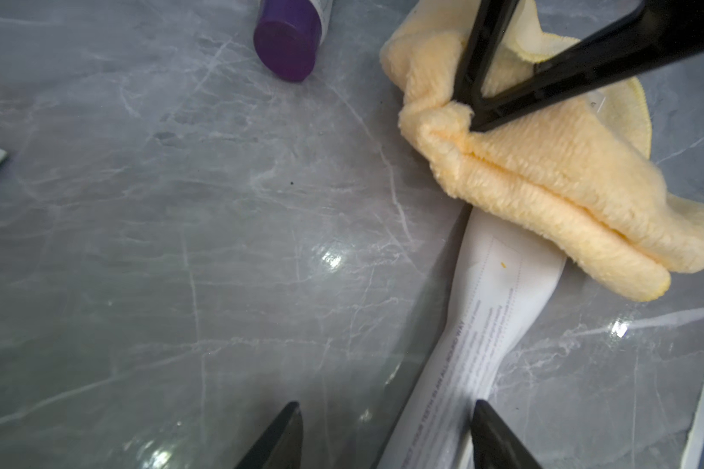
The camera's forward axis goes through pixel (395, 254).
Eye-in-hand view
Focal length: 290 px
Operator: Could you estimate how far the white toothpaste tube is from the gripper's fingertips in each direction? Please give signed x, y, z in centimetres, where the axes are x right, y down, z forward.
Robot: 5.3, -4.6, 3.3
